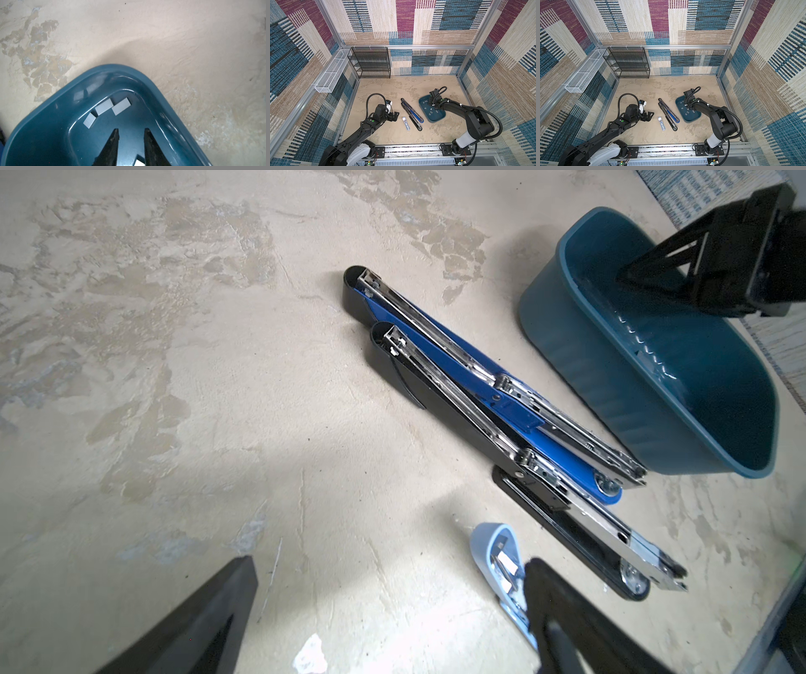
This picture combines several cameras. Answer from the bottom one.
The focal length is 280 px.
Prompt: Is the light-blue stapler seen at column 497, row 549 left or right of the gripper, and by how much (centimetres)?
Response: right: 6.9cm

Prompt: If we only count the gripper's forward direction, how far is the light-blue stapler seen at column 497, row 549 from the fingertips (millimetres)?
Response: 57mm

